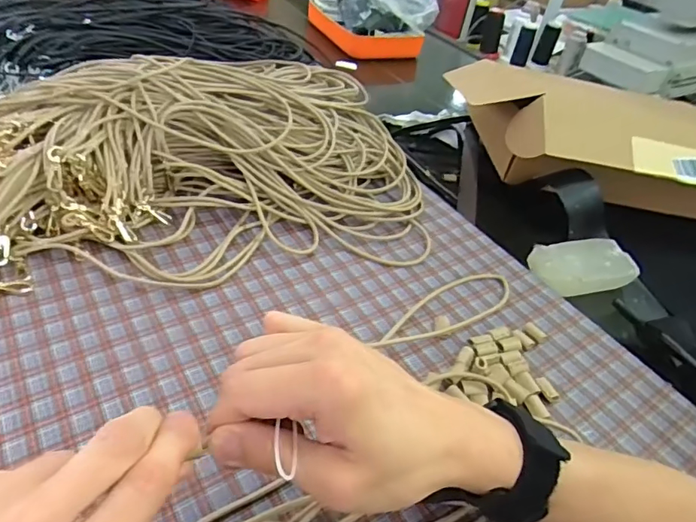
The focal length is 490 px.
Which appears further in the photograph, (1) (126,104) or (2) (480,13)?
(2) (480,13)

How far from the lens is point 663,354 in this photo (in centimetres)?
48.1

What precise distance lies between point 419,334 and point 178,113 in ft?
1.09

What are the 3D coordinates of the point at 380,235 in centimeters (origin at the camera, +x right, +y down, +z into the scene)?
(3.6, -2.9, 54.9)

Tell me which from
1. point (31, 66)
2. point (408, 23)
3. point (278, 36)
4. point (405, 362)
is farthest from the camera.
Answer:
point (408, 23)

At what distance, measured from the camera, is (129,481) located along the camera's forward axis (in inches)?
7.47

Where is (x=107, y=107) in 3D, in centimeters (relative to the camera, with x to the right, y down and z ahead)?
(-23.9, -15.2, 49.1)

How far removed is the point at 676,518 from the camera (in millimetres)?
272

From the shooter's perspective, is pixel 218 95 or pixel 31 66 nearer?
pixel 218 95

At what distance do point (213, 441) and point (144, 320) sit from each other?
8.68 inches

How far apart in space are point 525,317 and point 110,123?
1.480ft

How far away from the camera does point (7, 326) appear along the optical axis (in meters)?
0.40

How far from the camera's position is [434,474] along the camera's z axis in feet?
0.79

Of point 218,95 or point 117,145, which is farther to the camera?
point 218,95

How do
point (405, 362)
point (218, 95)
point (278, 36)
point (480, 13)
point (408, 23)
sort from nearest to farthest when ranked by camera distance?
1. point (405, 362)
2. point (218, 95)
3. point (278, 36)
4. point (408, 23)
5. point (480, 13)

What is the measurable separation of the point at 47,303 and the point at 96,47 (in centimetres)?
48.3

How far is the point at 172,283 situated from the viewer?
45.5cm

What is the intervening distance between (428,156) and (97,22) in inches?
21.87

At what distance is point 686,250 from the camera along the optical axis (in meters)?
0.75

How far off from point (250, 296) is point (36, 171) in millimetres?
229

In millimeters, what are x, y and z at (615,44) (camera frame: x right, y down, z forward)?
(486, -393, 898)

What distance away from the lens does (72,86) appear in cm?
49.6

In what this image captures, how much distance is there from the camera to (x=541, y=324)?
1.544ft
